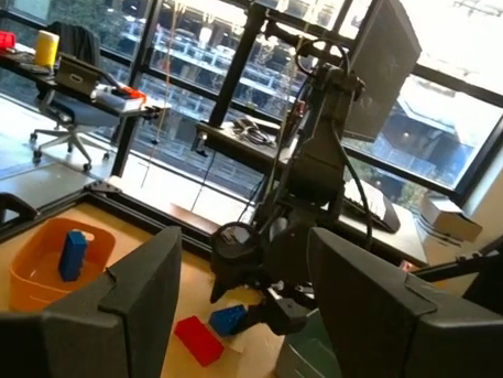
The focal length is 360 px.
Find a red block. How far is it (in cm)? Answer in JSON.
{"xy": [198, 338], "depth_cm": 47.4}
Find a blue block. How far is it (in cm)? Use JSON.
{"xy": [70, 262], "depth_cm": 50.1}
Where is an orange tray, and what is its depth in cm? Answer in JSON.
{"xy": [39, 288], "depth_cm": 40.3}
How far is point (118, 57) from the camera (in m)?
3.625
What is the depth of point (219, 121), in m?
1.231
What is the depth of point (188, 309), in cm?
54.9
